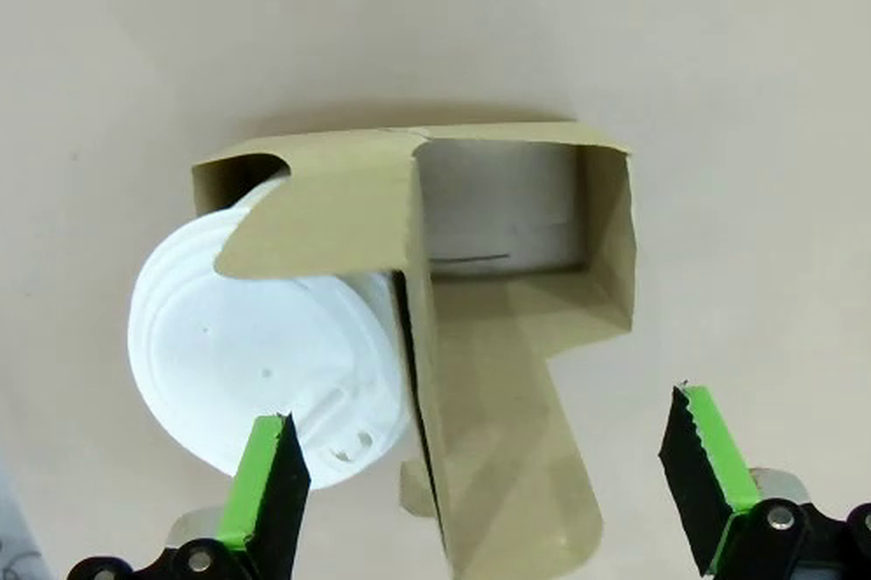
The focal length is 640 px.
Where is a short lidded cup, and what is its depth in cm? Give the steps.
Position in the image: (236, 355)
Endpoints: (166, 238), (375, 462)
Size in pixels = √((375 − 166)² + (462 − 238)²) = 306 px
Real size ≈ 8.9 cm
Depth = focal length × real size ÷ size in pixels = 640 × 8.9 ÷ 306 = 18.6 cm
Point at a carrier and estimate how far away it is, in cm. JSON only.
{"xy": [606, 243], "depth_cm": 30.7}
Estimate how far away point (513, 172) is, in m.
0.33
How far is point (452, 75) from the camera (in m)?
0.32
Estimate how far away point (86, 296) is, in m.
0.34
